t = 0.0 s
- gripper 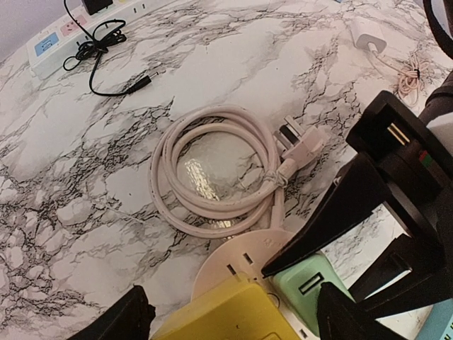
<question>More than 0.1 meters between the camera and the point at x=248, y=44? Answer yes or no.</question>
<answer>Yes</answer>
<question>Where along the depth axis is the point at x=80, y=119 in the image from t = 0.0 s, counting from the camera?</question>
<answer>About 0.208 meters</answer>
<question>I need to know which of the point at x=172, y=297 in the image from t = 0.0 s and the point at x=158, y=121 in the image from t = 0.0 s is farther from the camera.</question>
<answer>The point at x=158, y=121 in the image from t = 0.0 s</answer>
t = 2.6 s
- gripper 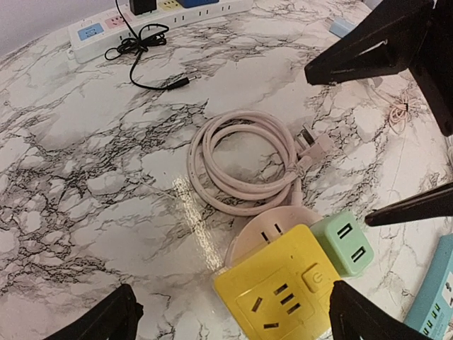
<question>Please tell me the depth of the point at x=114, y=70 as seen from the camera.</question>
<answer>About 0.261 meters</answer>
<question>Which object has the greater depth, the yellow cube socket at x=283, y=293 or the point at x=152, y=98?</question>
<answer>The point at x=152, y=98</answer>
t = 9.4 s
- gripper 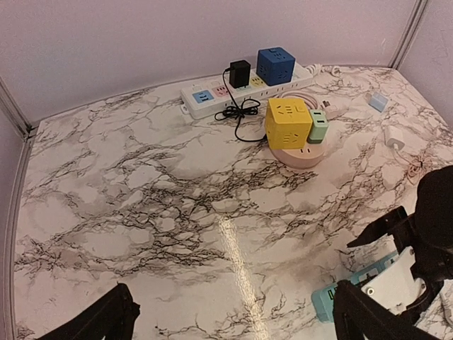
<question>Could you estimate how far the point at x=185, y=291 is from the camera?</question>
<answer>About 0.283 meters</answer>
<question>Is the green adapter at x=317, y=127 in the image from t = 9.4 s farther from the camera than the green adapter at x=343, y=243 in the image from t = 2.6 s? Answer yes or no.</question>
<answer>Yes</answer>
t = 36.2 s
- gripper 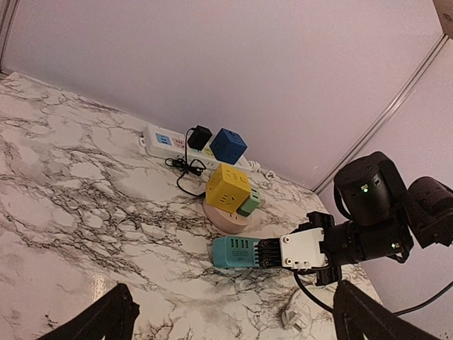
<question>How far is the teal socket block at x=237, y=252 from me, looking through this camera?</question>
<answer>About 0.347 meters</answer>
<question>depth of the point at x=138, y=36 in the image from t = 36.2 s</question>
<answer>About 0.456 meters</answer>
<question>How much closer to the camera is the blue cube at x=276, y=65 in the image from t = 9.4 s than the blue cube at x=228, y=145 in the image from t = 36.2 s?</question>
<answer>0.121 meters</answer>
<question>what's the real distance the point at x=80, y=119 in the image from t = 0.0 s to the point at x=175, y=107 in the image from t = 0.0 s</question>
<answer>About 0.103 meters</answer>
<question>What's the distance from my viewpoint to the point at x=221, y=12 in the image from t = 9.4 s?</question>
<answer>About 0.437 meters</answer>
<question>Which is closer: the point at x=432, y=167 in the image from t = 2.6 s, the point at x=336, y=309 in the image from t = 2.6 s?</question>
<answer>The point at x=336, y=309 in the image from t = 2.6 s</answer>
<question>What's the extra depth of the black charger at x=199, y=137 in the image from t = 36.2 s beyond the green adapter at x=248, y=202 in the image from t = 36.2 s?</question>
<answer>About 0.089 meters</answer>
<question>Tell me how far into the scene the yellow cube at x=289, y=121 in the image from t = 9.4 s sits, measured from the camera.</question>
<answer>About 0.336 meters</answer>
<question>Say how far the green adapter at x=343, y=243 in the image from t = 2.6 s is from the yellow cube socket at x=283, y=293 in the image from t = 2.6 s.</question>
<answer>About 0.051 meters</answer>
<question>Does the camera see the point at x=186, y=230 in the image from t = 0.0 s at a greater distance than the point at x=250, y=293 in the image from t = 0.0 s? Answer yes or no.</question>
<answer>Yes</answer>
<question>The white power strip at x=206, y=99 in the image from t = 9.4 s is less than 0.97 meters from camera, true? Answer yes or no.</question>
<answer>Yes</answer>
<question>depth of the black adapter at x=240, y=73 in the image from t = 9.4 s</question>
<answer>About 0.438 meters</answer>
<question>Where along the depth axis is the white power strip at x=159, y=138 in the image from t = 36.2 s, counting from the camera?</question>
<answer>About 0.487 meters</answer>
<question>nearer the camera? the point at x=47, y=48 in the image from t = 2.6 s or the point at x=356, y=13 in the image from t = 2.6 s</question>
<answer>The point at x=47, y=48 in the image from t = 2.6 s</answer>
